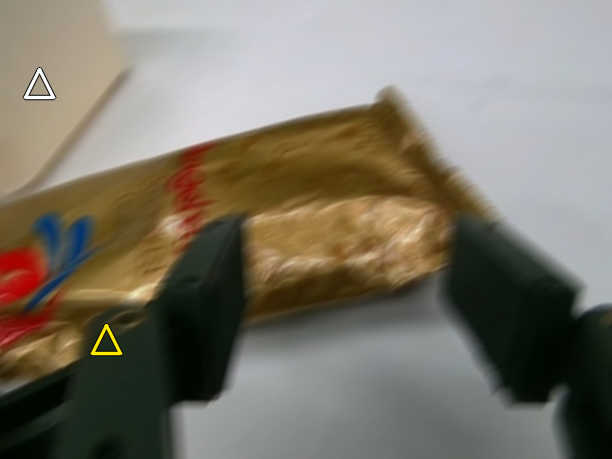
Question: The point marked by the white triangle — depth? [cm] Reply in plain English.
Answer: About 20.0 centimeters.

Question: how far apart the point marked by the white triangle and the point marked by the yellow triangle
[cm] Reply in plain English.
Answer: Somewhere around 19.0 centimeters.

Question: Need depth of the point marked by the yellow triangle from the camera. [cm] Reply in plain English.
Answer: 6.2 centimeters.

